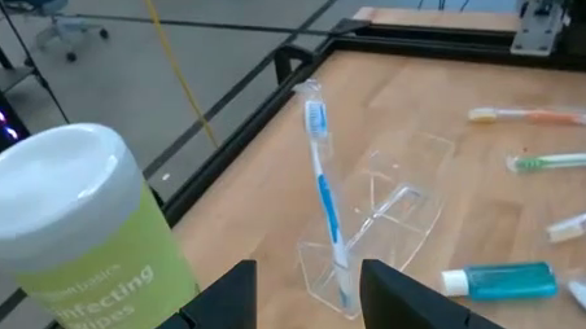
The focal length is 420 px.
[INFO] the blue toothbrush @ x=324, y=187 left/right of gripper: right
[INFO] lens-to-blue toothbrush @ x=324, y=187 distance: 0.36 metres
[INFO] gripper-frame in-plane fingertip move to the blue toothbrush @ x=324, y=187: right by 0.04 metres, then down by 0.06 metres
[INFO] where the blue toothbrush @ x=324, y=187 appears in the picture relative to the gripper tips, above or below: above
